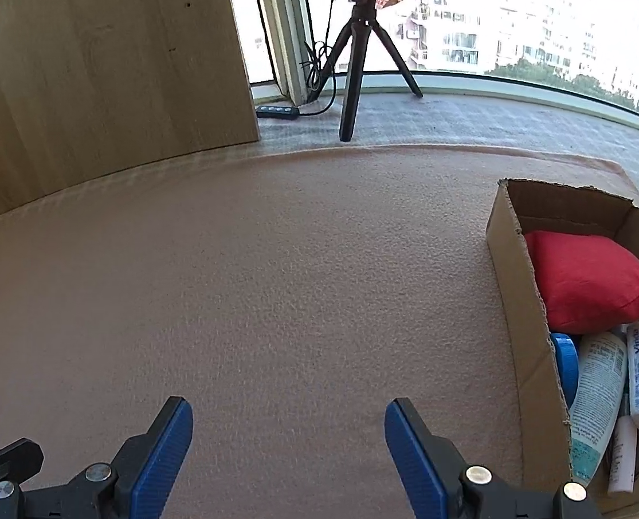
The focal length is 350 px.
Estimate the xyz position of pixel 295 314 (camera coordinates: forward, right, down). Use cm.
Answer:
(26.1, -1.8, 4.1)

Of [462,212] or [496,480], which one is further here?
[462,212]

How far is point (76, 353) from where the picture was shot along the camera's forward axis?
0.827 ft

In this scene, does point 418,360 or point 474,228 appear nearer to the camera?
point 418,360

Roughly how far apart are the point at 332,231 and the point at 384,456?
19.3cm

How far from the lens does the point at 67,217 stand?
39.9 centimetres

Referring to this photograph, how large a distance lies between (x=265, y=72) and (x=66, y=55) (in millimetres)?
309

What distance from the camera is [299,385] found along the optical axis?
0.22 meters

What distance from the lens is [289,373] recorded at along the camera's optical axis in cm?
23.0

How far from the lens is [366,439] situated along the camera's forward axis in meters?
0.20

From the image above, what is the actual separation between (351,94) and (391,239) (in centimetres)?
20.9

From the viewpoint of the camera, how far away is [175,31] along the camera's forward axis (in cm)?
33.9

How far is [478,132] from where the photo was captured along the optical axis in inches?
16.87

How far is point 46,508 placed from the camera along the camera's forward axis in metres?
0.05

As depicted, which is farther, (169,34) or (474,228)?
(169,34)

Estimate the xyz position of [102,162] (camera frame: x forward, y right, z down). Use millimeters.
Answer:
(439, -312, -155)

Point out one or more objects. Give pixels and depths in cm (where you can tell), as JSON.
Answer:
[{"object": "cardboard box", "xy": [522, 326], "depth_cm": 20.4}, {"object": "red pouch", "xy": [589, 280], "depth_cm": 18.1}, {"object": "wooden panel", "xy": [95, 74], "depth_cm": 35.6}, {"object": "white bottle", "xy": [595, 401]}]

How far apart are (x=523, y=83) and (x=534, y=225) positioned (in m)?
0.43
